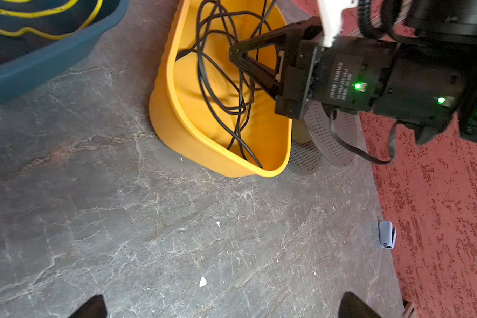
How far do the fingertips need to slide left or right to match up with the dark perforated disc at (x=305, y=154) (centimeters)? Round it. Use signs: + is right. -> +16
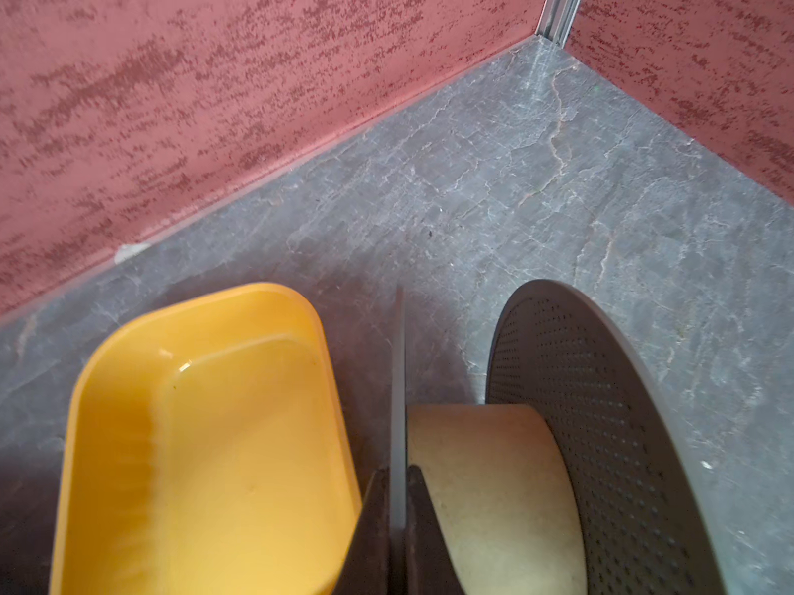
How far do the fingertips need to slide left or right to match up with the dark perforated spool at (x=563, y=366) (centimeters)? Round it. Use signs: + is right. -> +6
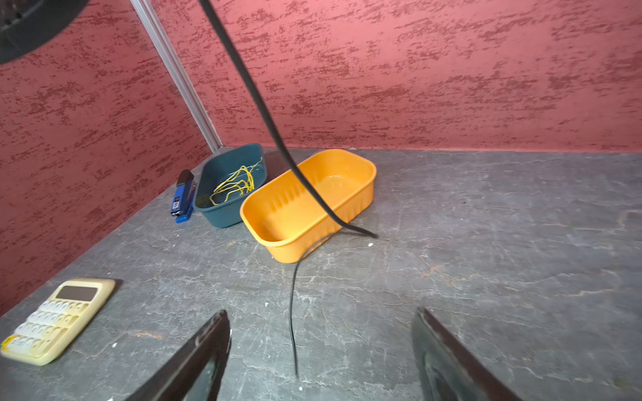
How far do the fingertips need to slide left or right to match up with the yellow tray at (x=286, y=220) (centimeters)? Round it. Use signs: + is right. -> -6
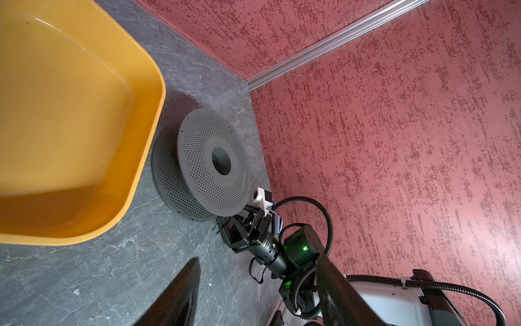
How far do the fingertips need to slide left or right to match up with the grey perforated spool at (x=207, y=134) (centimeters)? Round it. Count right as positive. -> -9
